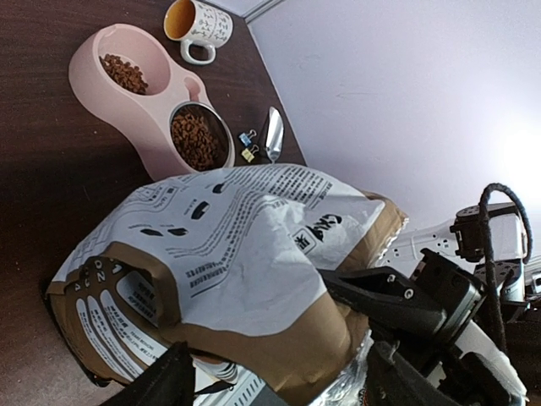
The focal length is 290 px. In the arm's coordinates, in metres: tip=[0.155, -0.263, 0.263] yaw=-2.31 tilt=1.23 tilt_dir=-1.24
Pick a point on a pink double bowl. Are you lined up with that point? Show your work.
Pink double bowl: at (144, 117)
Spot straight below the gripper: (142, 350)
Gap right in the picture ≈ -0.019 m
Gap up in the picture ≈ 0.263 m
Picture right, in the arm's axes = (cos(yaw), sin(yaw)) = (cos(-2.31), sin(-2.31)) = (-0.674, -0.739)
Picture up, in the arm's axes = (-sin(yaw), cos(yaw)) = (0.739, -0.674)
Move = gap right × picture right + gap up × picture up = -0.019 × (-0.674, -0.739) + 0.263 × (0.739, -0.674) = (0.207, -0.163) m
New position = tip + move = (0.155, -0.263) + (0.207, -0.163) = (0.362, -0.426) m
Length of the move = √(0.207² + (-0.163)²) = 0.263 m
Lined up (within 0.02 m)? 0.263 ≥ 0.02, so no
